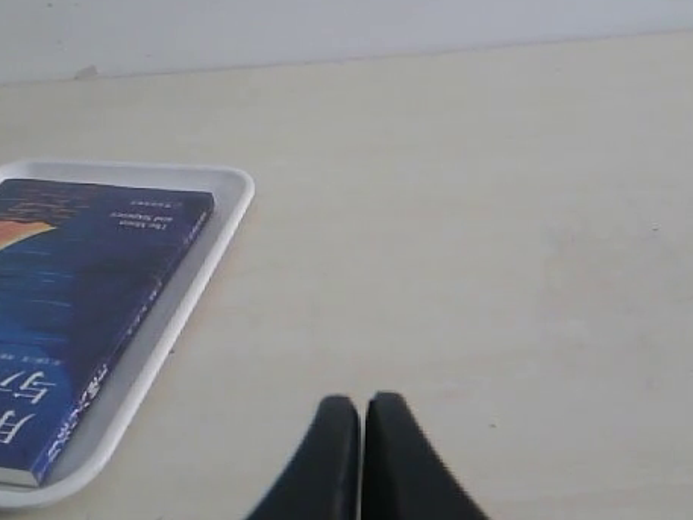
The distance from the camera to pixel (370, 310) comes out to 39.6 cm.
Of pixel (648, 410) and pixel (598, 128), the shallower in depth is pixel (648, 410).
Between pixel (384, 238) and pixel (156, 435), the nearer to the camera turns out to be pixel (156, 435).
Pixel (169, 375) appears at a camera distance of 37.1 cm.
Relative to the camera, pixel (246, 413) sits at a depth of 34.7 cm.
